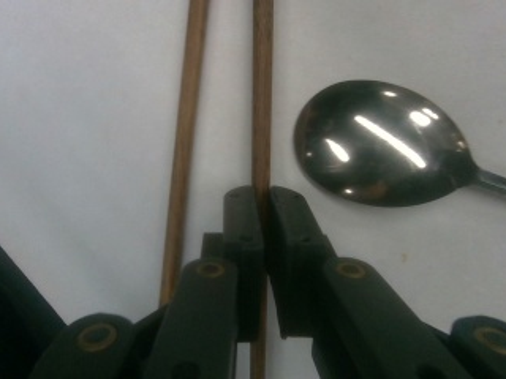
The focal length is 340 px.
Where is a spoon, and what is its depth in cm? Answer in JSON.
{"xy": [383, 153], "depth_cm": 10.8}
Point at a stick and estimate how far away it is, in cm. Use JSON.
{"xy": [196, 21], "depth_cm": 11.0}
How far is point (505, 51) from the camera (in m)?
0.104
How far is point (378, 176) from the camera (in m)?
0.108
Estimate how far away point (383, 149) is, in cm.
10.8
